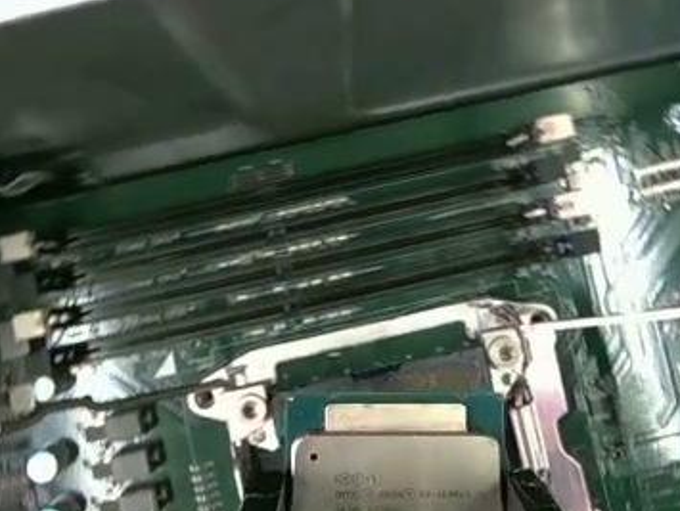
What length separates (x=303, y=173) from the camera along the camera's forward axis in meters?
0.210

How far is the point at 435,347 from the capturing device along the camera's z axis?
208mm

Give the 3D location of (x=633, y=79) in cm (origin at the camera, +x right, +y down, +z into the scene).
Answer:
(8.3, -5.0, 20.9)

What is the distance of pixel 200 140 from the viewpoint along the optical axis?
0.639 ft

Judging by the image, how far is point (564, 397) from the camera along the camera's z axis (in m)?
0.209

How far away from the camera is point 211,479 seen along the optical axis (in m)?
0.210

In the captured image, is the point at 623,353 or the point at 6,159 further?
the point at 623,353

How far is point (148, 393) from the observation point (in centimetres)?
21.0

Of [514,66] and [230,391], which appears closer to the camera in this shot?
[514,66]

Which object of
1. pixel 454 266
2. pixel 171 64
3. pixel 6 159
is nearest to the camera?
pixel 171 64

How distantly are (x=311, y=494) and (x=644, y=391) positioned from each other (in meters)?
0.107

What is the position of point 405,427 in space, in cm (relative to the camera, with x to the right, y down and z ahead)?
(1.3, 3.4, 15.2)

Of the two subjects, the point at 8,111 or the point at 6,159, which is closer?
the point at 8,111

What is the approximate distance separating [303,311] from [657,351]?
98 mm

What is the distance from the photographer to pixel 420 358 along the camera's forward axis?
0.683 feet

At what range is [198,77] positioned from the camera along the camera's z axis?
139 millimetres

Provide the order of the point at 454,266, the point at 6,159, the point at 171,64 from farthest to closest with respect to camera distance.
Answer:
the point at 454,266
the point at 6,159
the point at 171,64

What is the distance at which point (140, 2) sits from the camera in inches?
2.61

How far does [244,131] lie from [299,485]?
0.089 meters

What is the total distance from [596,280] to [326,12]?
12.7cm

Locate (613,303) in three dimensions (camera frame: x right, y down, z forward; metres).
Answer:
(0.075, 0.013, 0.209)

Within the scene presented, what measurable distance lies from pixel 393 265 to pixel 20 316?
98mm

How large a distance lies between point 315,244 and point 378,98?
0.045 meters
